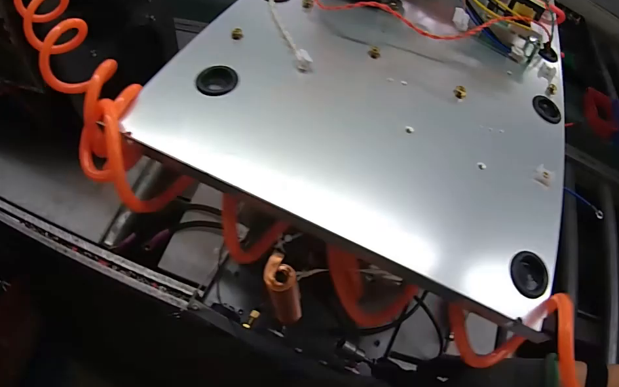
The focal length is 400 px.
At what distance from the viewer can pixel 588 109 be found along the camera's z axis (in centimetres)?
89.7

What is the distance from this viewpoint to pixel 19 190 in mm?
681

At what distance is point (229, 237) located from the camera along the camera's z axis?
0.228m

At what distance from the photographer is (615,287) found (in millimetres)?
728

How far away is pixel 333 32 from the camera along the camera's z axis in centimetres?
31.0

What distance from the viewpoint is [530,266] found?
0.219m

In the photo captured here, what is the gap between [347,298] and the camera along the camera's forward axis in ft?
0.742
